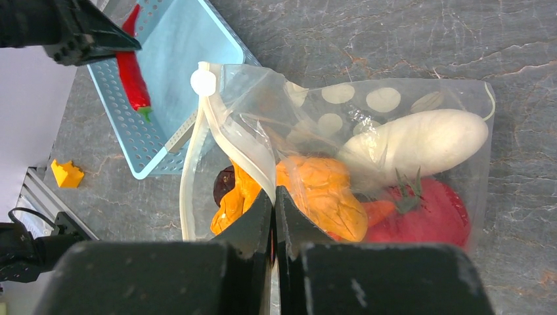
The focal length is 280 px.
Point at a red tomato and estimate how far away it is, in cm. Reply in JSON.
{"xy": [435, 222], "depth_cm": 21.5}
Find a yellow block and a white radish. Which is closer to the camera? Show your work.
Yellow block: at (68, 174), depth ≈ 55.1 cm
White radish: at (430, 140), depth ≈ 21.4 cm
Comparison: 21.4 < 55.1
Closer to the camera: white radish
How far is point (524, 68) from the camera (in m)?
0.243
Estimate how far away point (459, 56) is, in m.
0.268
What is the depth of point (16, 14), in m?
0.287
